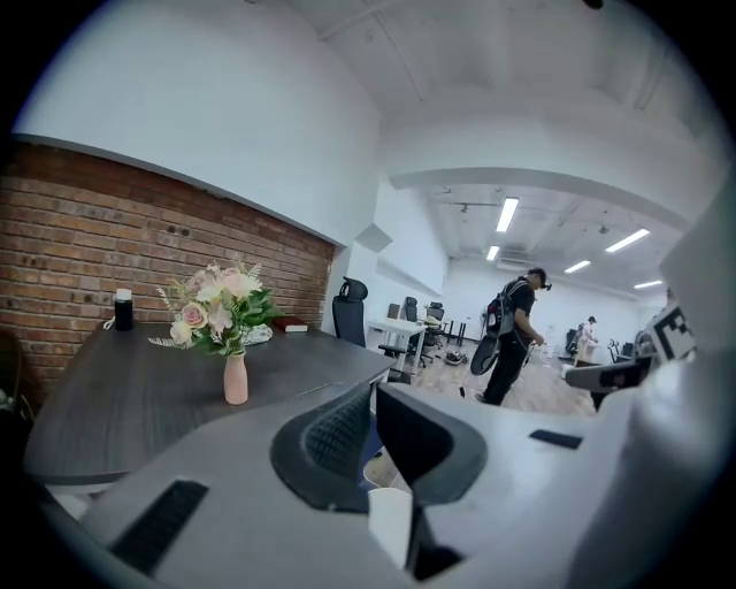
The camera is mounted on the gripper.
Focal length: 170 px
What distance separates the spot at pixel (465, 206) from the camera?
approximately 2.89 metres
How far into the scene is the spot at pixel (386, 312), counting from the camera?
approximately 2.64 metres
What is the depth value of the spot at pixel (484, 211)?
approximately 3.10 metres
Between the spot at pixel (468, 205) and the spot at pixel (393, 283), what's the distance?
approximately 2.26 metres
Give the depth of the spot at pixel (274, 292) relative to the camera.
approximately 1.09 metres
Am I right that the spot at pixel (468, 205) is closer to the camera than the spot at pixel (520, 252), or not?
yes
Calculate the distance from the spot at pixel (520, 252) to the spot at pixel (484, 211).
approximately 2.61 metres
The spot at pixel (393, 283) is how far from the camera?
approximately 2.70 metres
